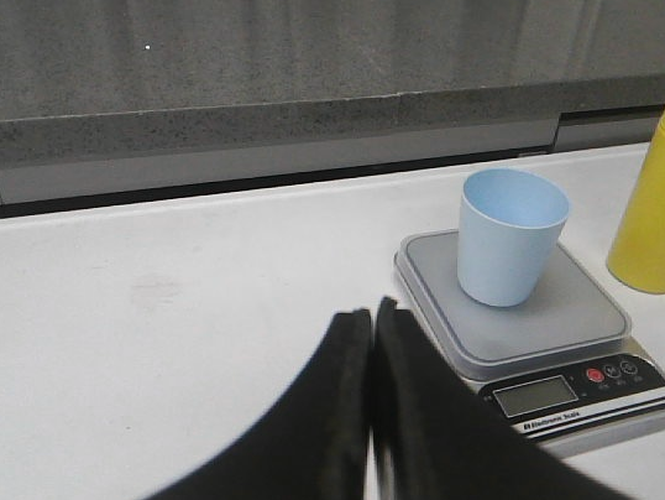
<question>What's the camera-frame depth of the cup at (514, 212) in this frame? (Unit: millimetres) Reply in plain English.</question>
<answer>454 mm.</answer>
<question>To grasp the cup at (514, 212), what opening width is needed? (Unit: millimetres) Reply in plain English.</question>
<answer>Just about 66 mm.</answer>
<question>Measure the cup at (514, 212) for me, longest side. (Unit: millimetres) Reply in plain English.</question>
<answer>Around 100 mm long.</answer>
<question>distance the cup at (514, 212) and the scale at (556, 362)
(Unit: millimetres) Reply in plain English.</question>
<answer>My estimate is 111 mm.</answer>
